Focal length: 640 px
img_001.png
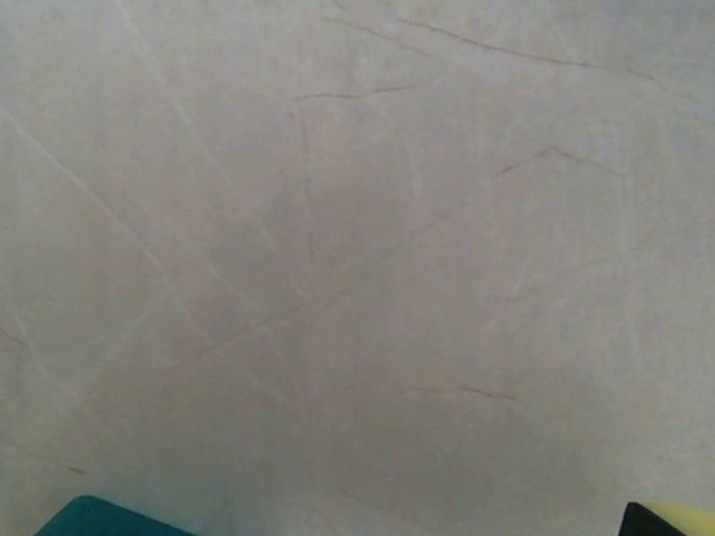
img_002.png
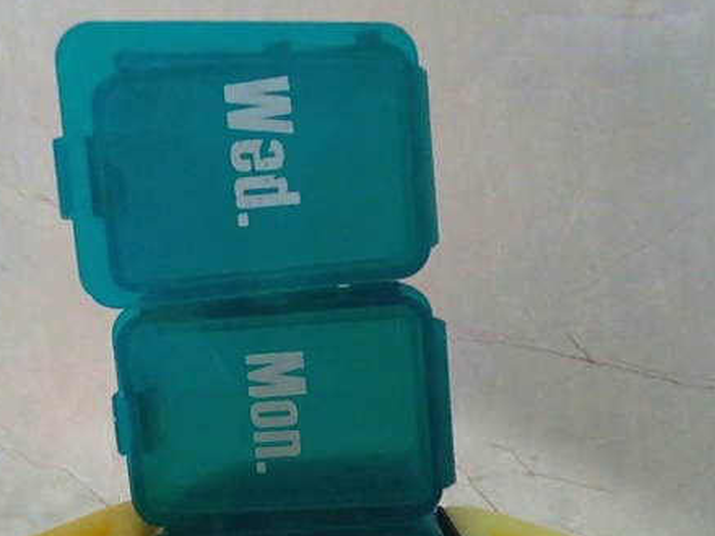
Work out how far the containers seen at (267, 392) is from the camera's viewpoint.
7.5 centimetres.
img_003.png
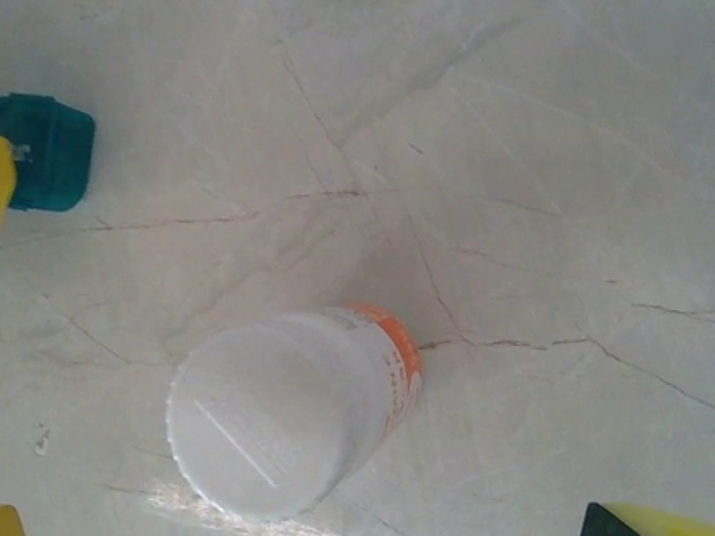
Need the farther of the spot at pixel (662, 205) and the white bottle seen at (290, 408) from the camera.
The spot at pixel (662, 205).
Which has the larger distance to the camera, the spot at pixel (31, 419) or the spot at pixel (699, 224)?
The spot at pixel (31, 419).
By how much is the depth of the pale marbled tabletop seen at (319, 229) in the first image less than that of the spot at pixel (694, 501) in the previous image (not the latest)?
3.1 centimetres.
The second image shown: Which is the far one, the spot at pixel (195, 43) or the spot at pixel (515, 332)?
The spot at pixel (515, 332).
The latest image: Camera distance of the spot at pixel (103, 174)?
23.3 centimetres.
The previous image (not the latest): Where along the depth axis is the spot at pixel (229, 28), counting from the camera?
7.4 centimetres.
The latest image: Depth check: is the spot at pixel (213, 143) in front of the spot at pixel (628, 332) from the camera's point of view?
No.
